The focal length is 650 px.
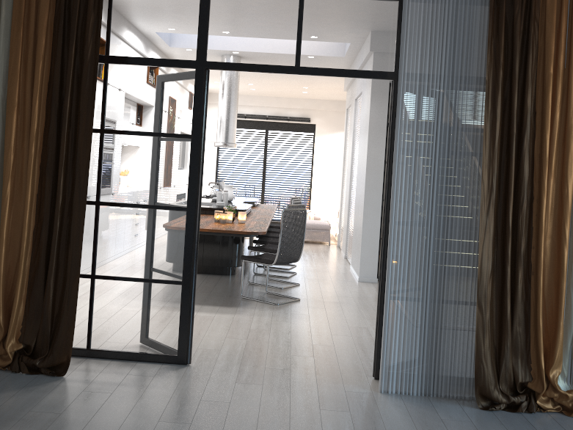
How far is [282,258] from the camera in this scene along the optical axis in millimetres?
6993

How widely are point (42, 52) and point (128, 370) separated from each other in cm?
221

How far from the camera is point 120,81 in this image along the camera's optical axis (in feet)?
14.9

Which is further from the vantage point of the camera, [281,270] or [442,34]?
[281,270]

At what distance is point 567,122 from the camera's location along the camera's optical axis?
420 cm

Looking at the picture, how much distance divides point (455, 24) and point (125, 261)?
2785mm

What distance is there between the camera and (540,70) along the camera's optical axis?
13.9 feet

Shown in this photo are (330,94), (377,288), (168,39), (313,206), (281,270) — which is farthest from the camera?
(313,206)

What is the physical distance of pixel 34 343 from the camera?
4.27 m

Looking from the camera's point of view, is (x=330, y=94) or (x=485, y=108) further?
(x=330, y=94)

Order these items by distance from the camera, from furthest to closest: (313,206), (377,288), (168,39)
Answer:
(313,206) → (377,288) → (168,39)

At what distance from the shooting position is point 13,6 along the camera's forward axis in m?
4.22

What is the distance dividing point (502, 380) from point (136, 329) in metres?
2.47

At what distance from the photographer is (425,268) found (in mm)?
4325

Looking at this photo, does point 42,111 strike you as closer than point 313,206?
Yes

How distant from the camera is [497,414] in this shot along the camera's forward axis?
13.6 ft

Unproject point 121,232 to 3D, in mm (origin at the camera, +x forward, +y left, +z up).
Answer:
(4601, 1172, -127)

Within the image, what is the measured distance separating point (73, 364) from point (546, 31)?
385 cm

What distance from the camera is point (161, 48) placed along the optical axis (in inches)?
178

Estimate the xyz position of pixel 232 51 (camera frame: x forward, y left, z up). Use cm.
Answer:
(451, 38, 115)

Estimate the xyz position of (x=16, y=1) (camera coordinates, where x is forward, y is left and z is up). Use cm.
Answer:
(422, 181, 143)

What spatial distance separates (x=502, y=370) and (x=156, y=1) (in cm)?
338

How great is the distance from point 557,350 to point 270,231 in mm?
6413
